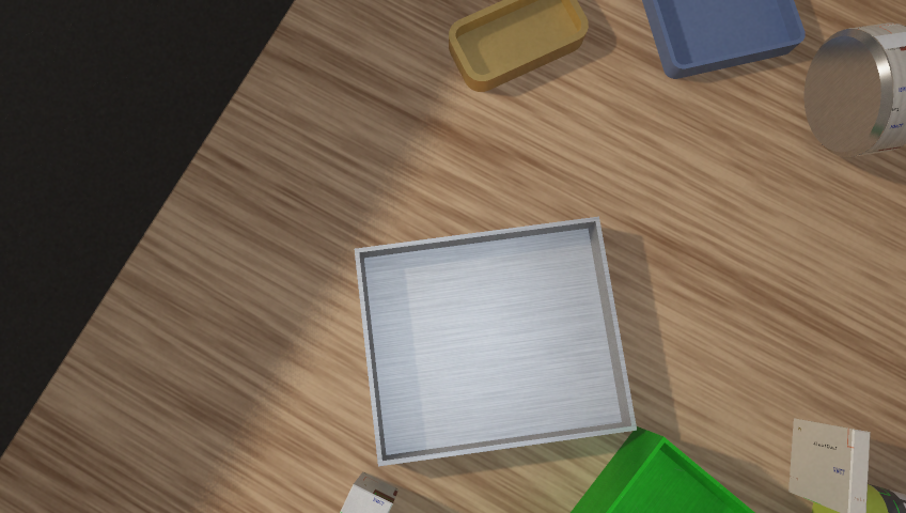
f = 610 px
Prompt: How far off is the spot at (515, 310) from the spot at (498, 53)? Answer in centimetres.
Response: 19.3

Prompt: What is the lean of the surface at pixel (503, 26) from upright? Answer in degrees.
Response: 90

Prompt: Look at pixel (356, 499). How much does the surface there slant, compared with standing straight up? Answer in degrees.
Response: 90

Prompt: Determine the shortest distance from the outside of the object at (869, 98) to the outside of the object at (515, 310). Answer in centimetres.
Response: 17.4

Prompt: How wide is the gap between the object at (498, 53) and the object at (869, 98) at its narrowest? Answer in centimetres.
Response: 16.0

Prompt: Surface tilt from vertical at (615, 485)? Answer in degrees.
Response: 0

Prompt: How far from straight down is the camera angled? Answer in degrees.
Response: 9

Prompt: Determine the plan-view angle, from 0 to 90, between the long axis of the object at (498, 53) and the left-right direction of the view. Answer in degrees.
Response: 26

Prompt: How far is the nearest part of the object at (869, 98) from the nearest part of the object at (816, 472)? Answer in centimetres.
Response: 18.0

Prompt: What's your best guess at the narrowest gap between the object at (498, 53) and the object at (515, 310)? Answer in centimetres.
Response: 11.2

